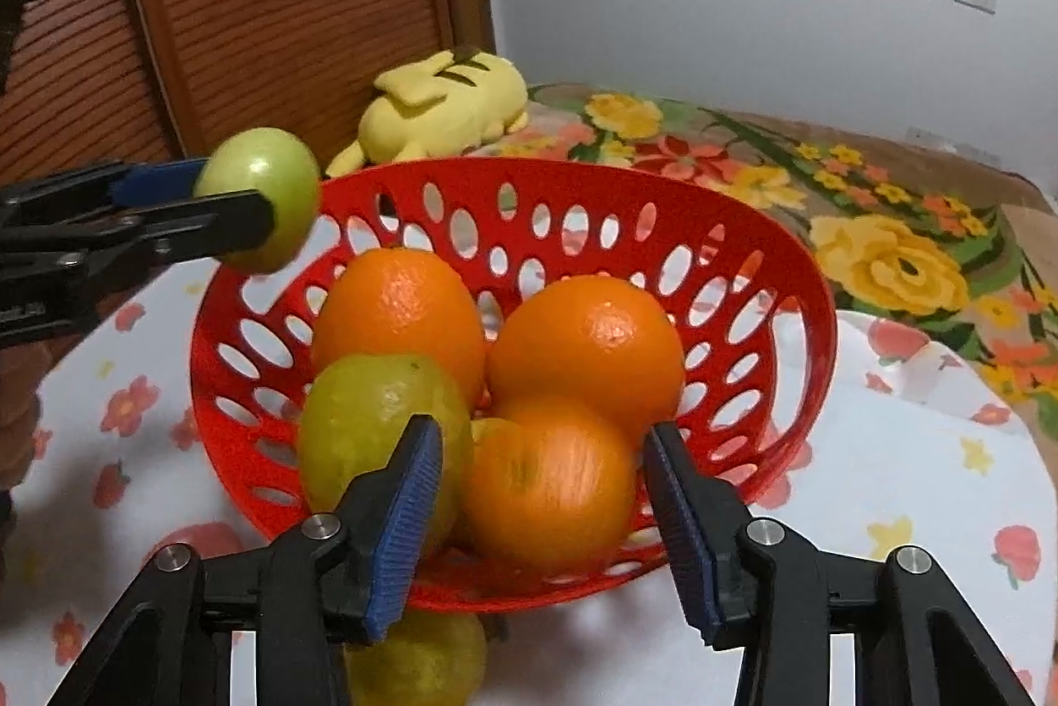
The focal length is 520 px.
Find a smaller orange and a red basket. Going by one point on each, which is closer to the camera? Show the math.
Smaller orange: at (397, 300), depth ≈ 19.2 cm
Red basket: at (515, 224), depth ≈ 29.2 cm
Compare the depths: 19.2 < 29.2
Closer: smaller orange
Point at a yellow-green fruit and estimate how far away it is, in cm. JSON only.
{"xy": [407, 681], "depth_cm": 11.5}
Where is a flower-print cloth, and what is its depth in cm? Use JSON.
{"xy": [914, 452], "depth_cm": 21.1}
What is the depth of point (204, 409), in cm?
15.5
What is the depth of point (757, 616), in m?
0.061
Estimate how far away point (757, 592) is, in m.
0.066
